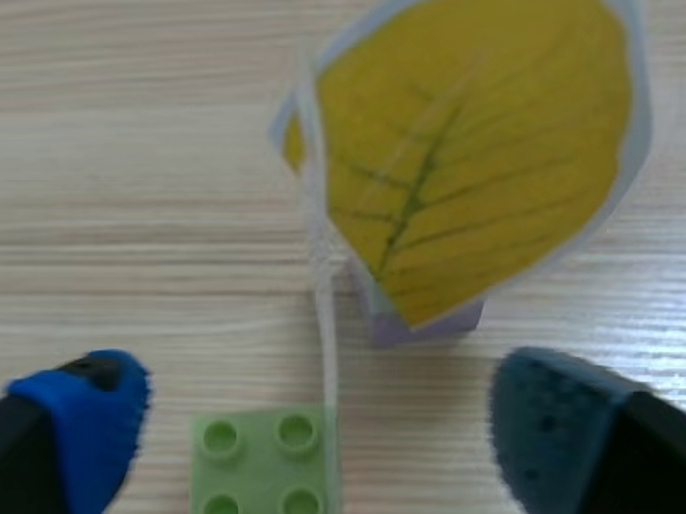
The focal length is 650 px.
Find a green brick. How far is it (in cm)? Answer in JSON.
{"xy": [257, 488], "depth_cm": 13.2}
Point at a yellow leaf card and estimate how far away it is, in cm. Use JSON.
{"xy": [485, 108], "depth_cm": 11.5}
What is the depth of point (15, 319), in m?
0.215
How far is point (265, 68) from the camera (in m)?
0.254
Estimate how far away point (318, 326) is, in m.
0.195
